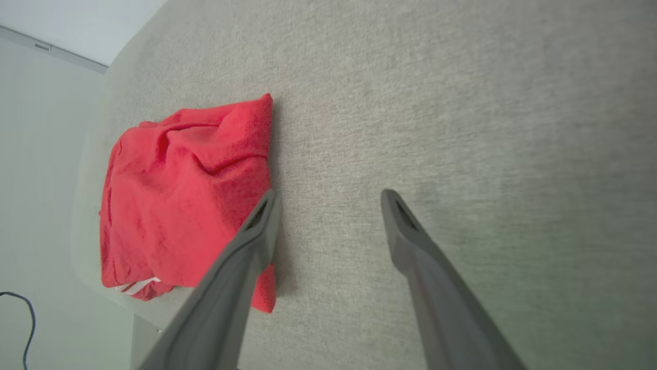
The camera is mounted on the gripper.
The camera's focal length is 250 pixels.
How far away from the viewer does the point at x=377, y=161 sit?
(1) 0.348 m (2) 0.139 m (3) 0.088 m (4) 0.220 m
(2)
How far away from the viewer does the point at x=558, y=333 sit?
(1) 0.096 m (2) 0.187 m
(1)
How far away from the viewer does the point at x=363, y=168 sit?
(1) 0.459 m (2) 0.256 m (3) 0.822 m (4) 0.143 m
(4)
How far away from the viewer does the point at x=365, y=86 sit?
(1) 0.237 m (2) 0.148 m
(2)
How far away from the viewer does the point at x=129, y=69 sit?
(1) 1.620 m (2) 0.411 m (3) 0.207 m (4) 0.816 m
(2)
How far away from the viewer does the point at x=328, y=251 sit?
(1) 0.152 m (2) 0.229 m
(1)
